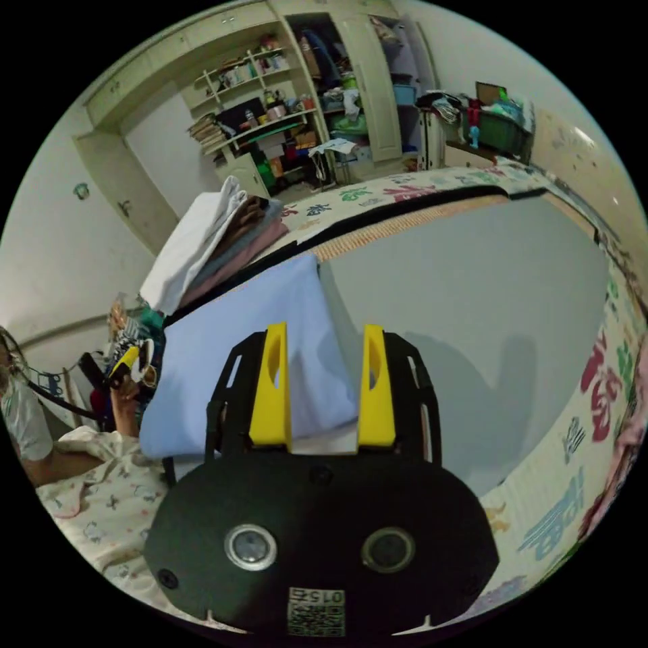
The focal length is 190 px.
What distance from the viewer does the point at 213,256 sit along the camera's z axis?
57.4 cm

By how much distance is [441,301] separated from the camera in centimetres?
37.3

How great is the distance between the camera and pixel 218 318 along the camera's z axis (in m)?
0.466

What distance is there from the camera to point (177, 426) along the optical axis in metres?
0.334

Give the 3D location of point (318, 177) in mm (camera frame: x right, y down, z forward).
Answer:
(-50, -2327, 2384)

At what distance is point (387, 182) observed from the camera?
2.682ft

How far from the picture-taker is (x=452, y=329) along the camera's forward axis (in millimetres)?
334

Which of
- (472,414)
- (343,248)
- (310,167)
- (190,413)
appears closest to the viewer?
(472,414)

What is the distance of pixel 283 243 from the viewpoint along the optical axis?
66.3cm

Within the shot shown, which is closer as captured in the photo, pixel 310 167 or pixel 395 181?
pixel 395 181

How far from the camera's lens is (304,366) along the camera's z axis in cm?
33.0

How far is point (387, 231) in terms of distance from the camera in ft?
1.812

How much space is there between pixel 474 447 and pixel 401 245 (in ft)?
1.713

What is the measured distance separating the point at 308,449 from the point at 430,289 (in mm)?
414

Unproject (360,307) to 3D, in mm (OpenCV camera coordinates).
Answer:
(86, -49, 422)

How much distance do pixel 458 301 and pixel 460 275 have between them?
0.288 feet

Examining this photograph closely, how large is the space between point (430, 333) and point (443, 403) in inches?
5.40

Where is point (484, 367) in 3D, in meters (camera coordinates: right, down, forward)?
(0.303, 0.072, 0.275)

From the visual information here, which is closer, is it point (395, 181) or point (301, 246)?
point (301, 246)

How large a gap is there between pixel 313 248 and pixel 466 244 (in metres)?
0.485

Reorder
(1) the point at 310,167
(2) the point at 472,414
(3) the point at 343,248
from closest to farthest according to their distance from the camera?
1. (2) the point at 472,414
2. (3) the point at 343,248
3. (1) the point at 310,167

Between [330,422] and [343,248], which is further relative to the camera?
[343,248]

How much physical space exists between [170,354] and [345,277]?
0.567 m
